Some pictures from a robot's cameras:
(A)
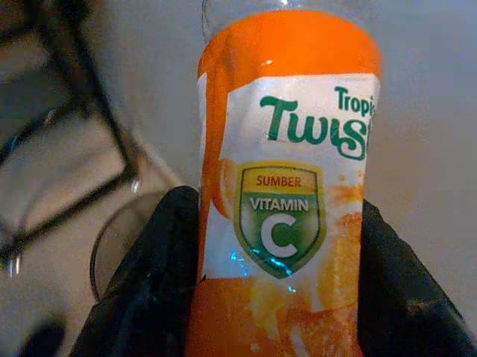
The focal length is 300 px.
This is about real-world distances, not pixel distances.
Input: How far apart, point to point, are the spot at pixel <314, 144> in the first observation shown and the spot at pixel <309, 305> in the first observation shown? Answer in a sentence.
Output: The actual distance between the spot at pixel <314, 144> in the first observation shown and the spot at pixel <309, 305> in the first observation shown is close to 3.4 cm.
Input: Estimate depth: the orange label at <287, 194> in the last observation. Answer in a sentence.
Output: The camera sees the orange label at <287, 194> in the last observation at a depth of 6.4 cm.
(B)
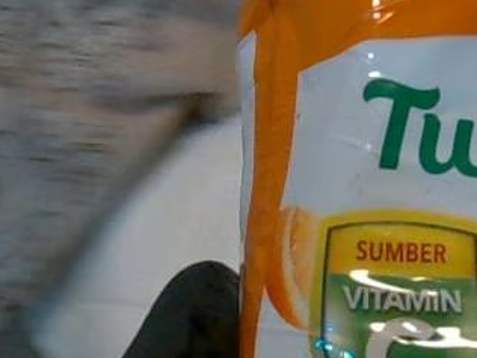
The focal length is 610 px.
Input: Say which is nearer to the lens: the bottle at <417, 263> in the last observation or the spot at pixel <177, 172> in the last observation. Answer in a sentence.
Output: For the bottle at <417, 263> in the last observation versus the spot at pixel <177, 172> in the last observation, closer to the camera is the bottle at <417, 263> in the last observation.
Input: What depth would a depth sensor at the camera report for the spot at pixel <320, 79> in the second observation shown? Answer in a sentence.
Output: The depth at the spot at pixel <320, 79> in the second observation shown is 6.8 cm.
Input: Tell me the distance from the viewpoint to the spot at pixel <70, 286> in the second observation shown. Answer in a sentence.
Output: The spot at pixel <70, 286> in the second observation shown sits 34.2 cm from the camera.
